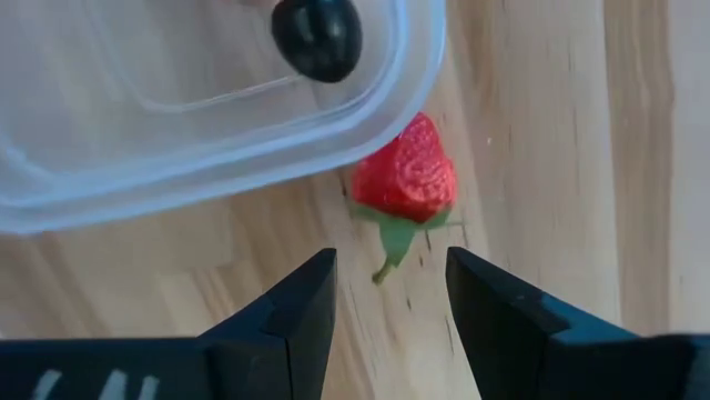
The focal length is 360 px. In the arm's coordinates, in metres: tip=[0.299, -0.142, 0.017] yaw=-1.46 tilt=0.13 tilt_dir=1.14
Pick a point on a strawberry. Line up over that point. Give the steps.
Strawberry: at (407, 177)
Going straight down, the gripper lands at: (398, 231)
Gap right in the image ≈ 0.002 m
Gap up in the image ≈ 0.028 m
Image right, in the arm's axes = (cos(yaw), sin(yaw)) = (cos(-1.46), sin(-1.46)) = (0.111, -0.994)
Image up, in the arm's axes = (-sin(yaw), cos(yaw)) = (0.994, 0.111)
Move = gap right × image right + gap up × image up = 0.002 × (0.111, -0.994) + 0.028 × (0.994, 0.111) = (0.028, 0.001) m
Target = tip + move = (0.299, -0.142) + (0.028, 0.001) = (0.327, -0.141) m
Distance to move = √(0.028² + 0.001²) = 0.028 m
Lined up before the move (within 0.02 m)? 0.028 ≥ 0.02, so no
